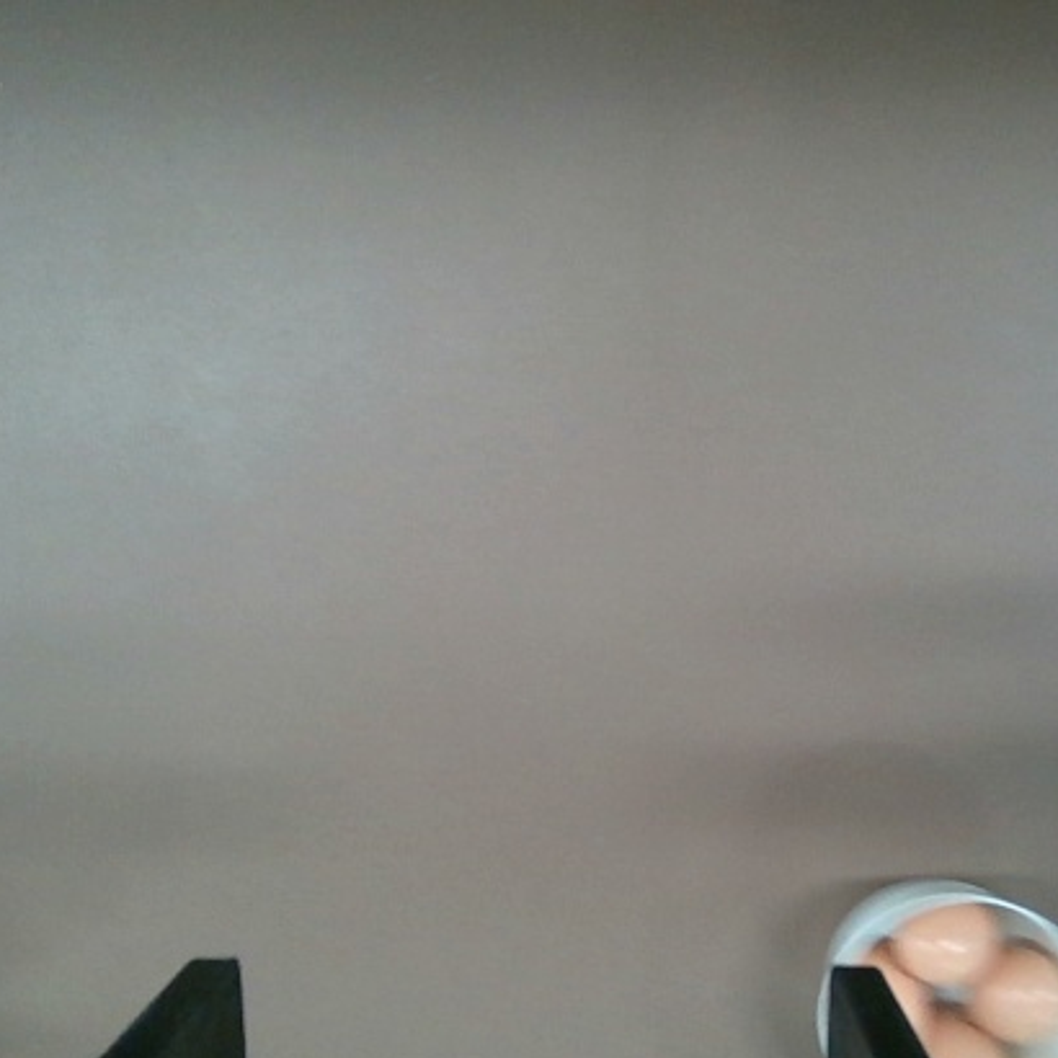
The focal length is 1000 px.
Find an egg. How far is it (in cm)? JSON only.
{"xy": [945, 943], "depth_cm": 43.5}
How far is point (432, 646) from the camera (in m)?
0.470
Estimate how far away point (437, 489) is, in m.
0.457
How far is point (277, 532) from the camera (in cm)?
46.3
